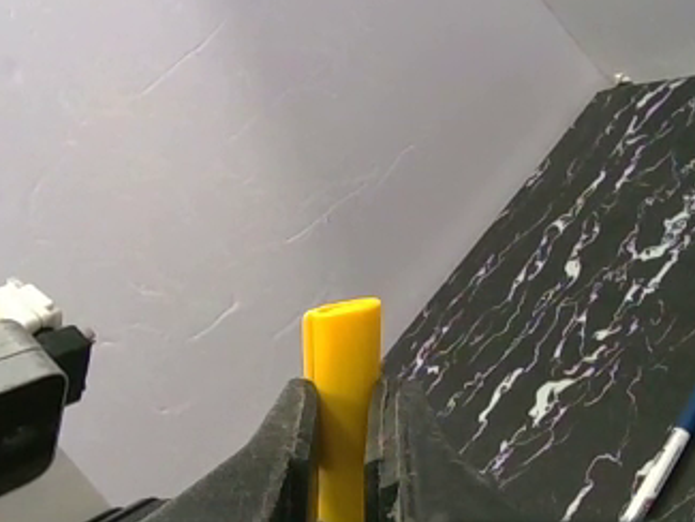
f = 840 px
[INFO] larger camera distance point (520, 292) or point (388, 294): point (388, 294)
[INFO] measured depth of point (691, 105): 73 cm
[INFO] farther item, point (60, 349) vs point (501, 148): point (501, 148)
[INFO] point (236, 416) distance from viewpoint: 81 cm
[INFO] direct distance point (388, 294)–point (520, 292): 17 cm
[INFO] point (229, 264) distance from point (691, 105): 44 cm
[INFO] point (229, 264) observed depth: 80 cm
